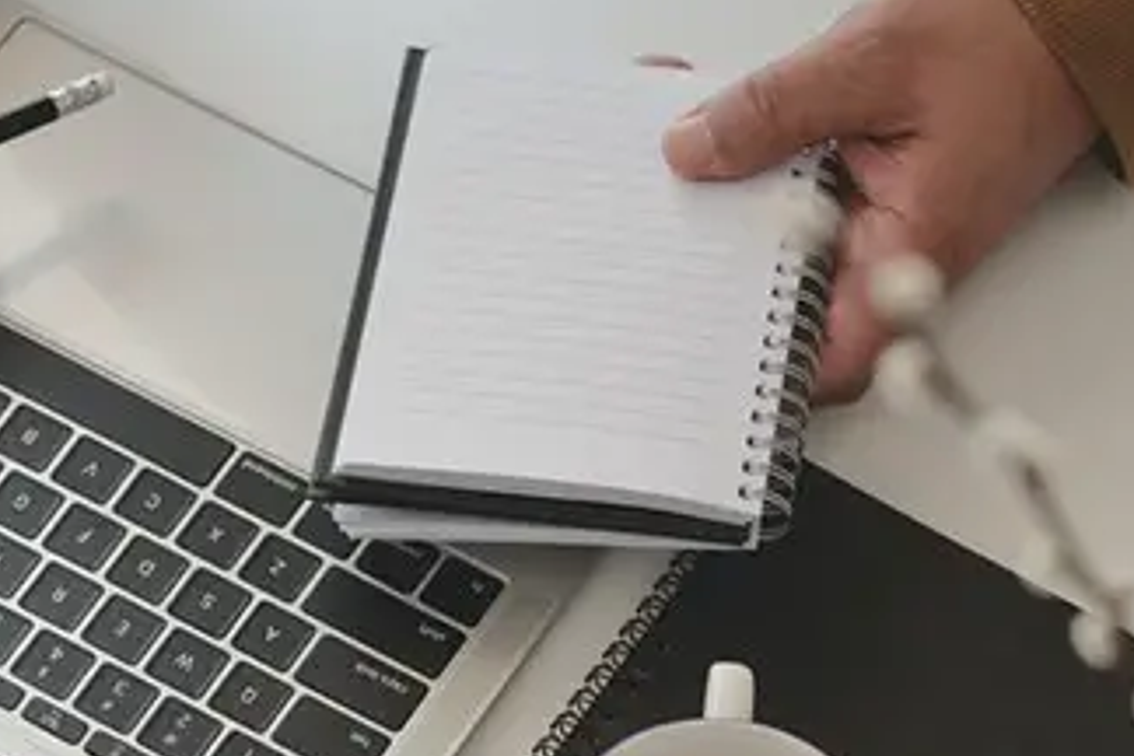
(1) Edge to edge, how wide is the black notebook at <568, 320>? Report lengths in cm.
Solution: 12.0cm
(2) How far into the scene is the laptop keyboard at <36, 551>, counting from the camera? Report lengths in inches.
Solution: 46.6in
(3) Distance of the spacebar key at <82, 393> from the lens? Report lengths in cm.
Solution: 121.5cm
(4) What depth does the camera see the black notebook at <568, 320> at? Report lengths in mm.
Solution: 1202mm
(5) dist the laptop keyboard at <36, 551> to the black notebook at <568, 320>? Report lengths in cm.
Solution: 13.9cm
